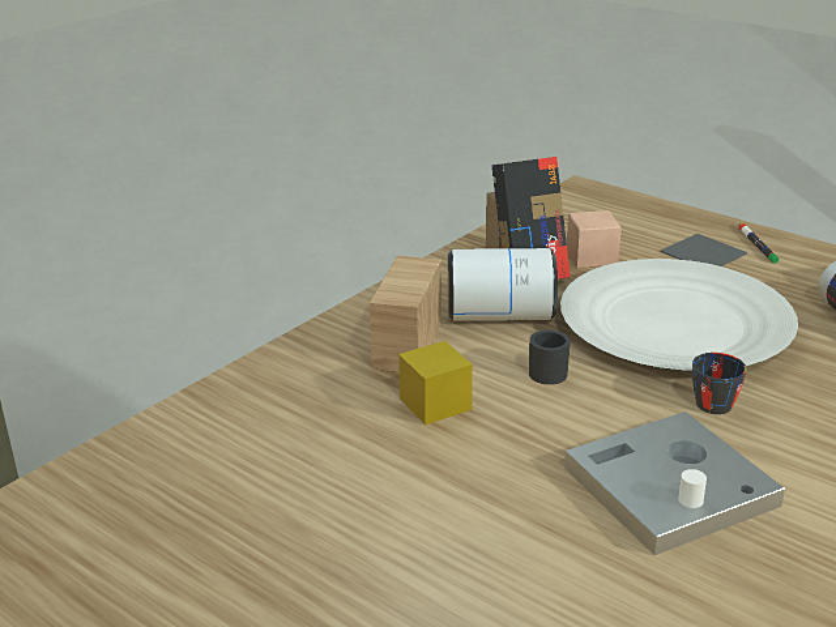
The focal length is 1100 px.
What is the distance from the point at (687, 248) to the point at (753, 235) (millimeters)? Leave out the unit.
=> 84
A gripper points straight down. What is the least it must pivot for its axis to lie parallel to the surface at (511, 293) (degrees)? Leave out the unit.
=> 14
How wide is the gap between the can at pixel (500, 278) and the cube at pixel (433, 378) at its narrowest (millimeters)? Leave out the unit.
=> 97
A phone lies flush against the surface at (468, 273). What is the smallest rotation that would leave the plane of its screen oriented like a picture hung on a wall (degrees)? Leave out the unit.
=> 46
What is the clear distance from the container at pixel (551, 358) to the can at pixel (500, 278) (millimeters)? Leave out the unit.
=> 60
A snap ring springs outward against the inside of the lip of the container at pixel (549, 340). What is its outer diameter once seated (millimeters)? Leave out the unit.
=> 29
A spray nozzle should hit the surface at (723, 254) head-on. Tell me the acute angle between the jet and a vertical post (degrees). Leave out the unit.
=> 0
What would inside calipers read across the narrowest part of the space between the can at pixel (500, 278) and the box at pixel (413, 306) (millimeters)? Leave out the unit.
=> 7
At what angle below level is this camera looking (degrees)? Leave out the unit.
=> 29
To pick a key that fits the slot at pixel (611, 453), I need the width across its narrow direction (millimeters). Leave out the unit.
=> 14
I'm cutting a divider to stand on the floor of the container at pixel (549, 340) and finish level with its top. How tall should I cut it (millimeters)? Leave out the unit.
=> 32
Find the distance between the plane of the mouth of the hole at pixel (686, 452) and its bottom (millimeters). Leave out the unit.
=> 16
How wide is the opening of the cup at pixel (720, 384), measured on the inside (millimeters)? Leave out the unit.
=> 43
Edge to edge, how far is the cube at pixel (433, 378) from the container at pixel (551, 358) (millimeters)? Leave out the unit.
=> 76
